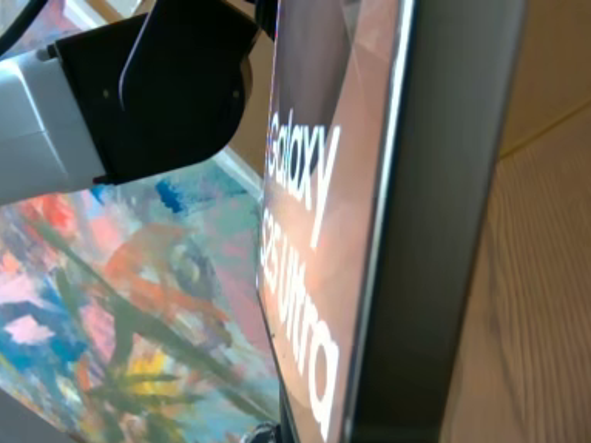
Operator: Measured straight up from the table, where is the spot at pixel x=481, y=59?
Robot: 29.7cm.
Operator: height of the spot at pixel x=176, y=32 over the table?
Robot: 33.5cm.
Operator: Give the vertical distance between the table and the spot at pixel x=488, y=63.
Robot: 29.7cm.
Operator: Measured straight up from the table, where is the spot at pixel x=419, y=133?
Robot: 29.7cm.
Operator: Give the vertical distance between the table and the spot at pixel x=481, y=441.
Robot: 0.0cm.
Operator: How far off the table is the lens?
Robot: 30.9cm.
